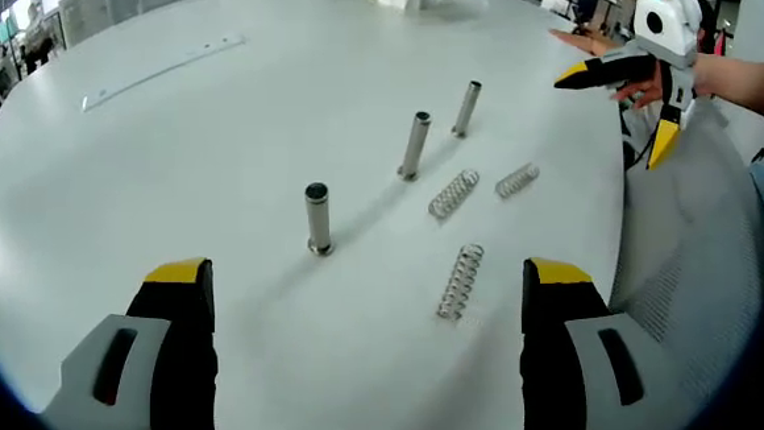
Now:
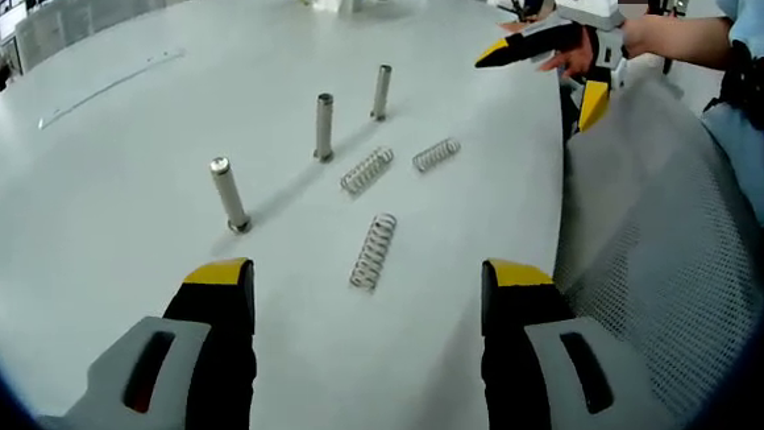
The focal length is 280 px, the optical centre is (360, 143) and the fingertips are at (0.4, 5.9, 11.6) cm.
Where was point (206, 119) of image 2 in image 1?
[273, 118]
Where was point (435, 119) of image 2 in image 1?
[512, 139]
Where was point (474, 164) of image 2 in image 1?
[550, 191]
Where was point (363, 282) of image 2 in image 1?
[449, 315]
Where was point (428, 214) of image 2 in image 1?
[510, 243]
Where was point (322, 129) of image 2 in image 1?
[413, 148]
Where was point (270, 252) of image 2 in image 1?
[354, 277]
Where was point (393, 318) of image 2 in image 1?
[474, 351]
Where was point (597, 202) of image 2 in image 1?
[652, 239]
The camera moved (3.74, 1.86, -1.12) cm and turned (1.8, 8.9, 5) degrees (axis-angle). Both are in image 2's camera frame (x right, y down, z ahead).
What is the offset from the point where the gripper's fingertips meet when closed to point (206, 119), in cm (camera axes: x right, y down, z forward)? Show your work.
Same point in image 1: (273, 118)
Lens distortion: too large to triangulate
Depth by eye ≈ 26.1 cm
Right of the camera ≈ -16.3 cm
Down from the camera ≈ -2.5 cm
From the fingertips = (right, down, depth) - fingertips = (-16.3, -2.5, 26.1) - (0.4, 5.9, 11.6) = (-16.7, -8.4, 14.5) cm
Would closing now pinch that exact spot? no
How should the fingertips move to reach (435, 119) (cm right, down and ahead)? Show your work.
Same point in image 1: (512, 139)
Lens distortion: too large to triangulate
Depth by eye ≈ 30.6 cm
Right of the camera ≈ 8.4 cm
Down from the camera ≈ -2.7 cm
From the fingertips = (right, down, depth) - fingertips = (8.4, -2.7, 30.6) - (0.4, 5.9, 11.6) = (8.0, -8.6, 19.0) cm
Would closing now pinch that exact spot? no
